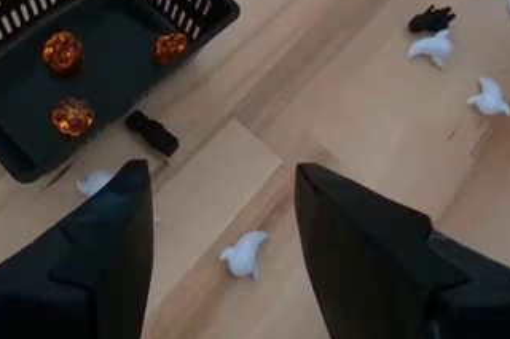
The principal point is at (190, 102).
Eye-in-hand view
from the fingertips to the white ghost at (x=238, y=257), what's the x, y, z offset in meters? axes are x right, y down, z forward.

(0.017, 0.067, 0.177)

